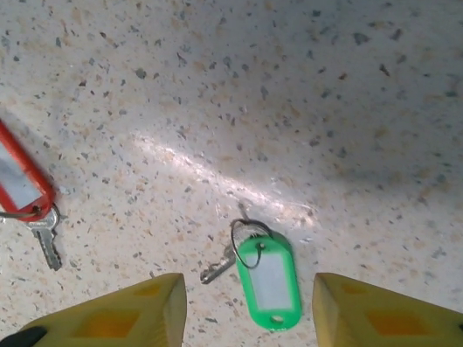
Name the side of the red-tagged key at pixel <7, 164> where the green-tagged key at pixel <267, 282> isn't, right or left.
Left.
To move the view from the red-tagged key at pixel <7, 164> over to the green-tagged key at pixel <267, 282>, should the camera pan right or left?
Right.
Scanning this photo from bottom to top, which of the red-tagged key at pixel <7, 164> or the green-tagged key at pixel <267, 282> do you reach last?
The red-tagged key.
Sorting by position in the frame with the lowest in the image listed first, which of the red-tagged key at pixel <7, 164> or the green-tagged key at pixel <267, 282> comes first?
The green-tagged key.
